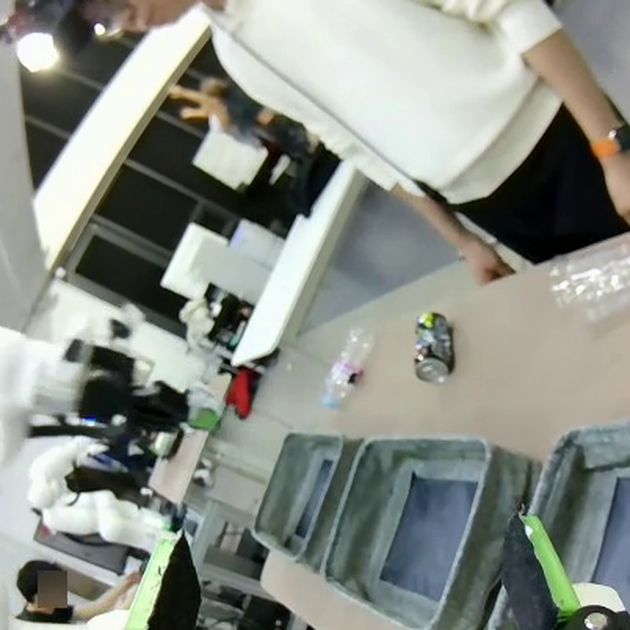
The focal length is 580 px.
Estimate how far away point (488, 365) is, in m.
0.783
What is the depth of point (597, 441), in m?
0.474
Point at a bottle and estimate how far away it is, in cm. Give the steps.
Position in the image: (345, 372)
Opposite edges: (329, 406), (366, 331)
Size in the image = sqrt((366 - 329)**2 + (406 - 331)**2) = 84 px
Physical size ~ 17.1 cm
Depth = focal length * physical size / size in the image = 580 * 17.1 / 84 = 118.1 cm
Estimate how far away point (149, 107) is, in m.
4.771
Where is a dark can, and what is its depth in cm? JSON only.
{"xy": [433, 348], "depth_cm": 86.3}
